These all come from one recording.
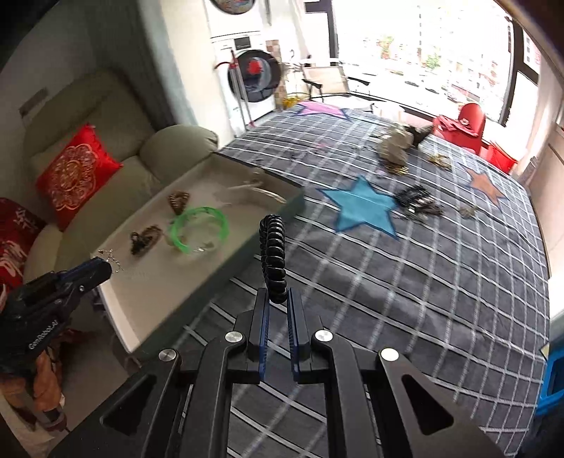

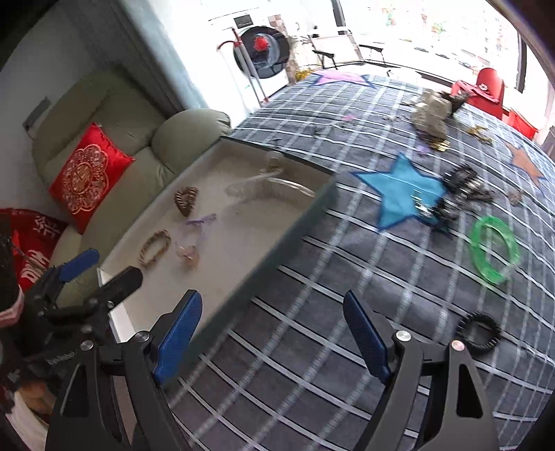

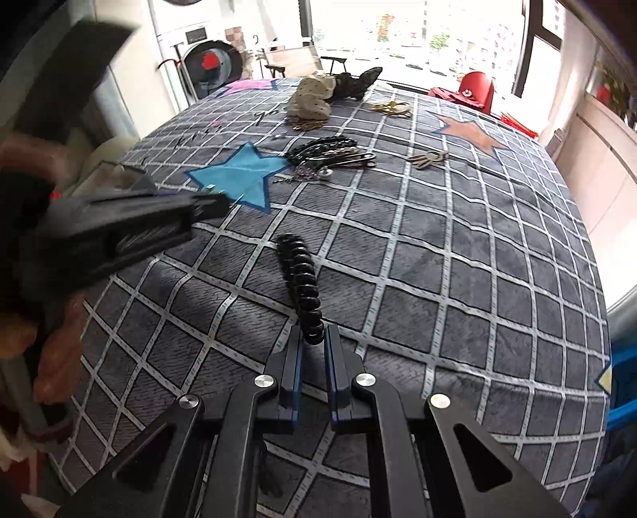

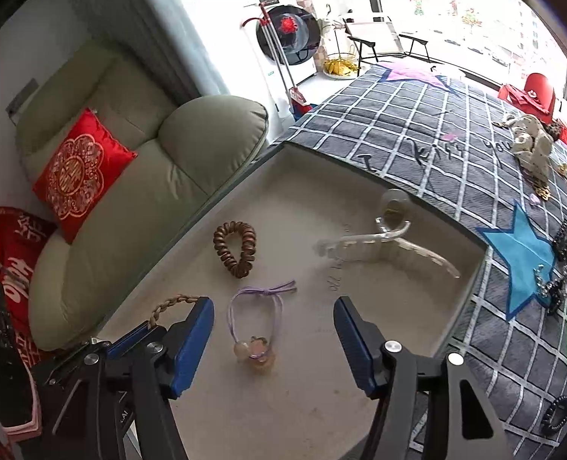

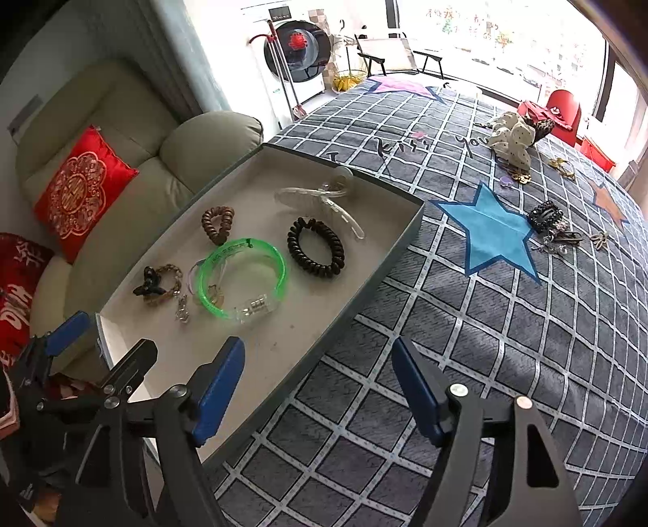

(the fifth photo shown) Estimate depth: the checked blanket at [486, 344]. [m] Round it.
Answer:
The distance from the camera to the checked blanket at [486, 344] is 0.15 metres.
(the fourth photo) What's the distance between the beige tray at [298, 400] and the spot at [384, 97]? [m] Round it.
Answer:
Measured point to point, the beige tray at [298, 400] and the spot at [384, 97] are 0.40 metres apart.
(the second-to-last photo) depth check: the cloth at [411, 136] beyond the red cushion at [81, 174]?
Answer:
nope
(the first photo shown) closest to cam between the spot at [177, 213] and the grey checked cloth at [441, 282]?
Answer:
Of the spot at [177, 213] and the grey checked cloth at [441, 282], the one in front from the camera's view is the grey checked cloth at [441, 282].
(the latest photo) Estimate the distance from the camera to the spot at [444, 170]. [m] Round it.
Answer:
The camera is separated from the spot at [444, 170] by 0.25 metres.
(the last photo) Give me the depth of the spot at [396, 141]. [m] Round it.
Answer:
By my estimate, the spot at [396, 141] is 0.28 metres from the camera.
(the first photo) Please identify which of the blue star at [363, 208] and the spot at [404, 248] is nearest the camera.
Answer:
For the blue star at [363, 208] versus the spot at [404, 248], closer to the camera is the spot at [404, 248].
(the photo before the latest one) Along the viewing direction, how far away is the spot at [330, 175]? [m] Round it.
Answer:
Measured from the camera, the spot at [330, 175] is 0.20 metres away.
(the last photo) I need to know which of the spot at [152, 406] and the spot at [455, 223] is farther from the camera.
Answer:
Out of the spot at [152, 406] and the spot at [455, 223], the one further from the camera is the spot at [455, 223].
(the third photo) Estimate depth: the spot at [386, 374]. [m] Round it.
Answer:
Looking through the camera, the spot at [386, 374] is about 0.12 metres away.
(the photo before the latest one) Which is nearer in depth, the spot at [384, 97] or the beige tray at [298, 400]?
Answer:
Checking the spot at [384, 97] against the beige tray at [298, 400], the one with less depth is the beige tray at [298, 400].
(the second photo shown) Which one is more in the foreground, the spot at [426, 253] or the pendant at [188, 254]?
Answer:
Measured from the camera, the closer of the spot at [426, 253] and the pendant at [188, 254] is the spot at [426, 253].
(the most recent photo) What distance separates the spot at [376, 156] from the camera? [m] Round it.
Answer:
Measured from the camera, the spot at [376, 156] is 0.28 metres away.
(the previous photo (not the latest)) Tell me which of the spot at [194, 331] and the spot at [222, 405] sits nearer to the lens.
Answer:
The spot at [194, 331] and the spot at [222, 405] differ in depth, and the closer of them is the spot at [194, 331].
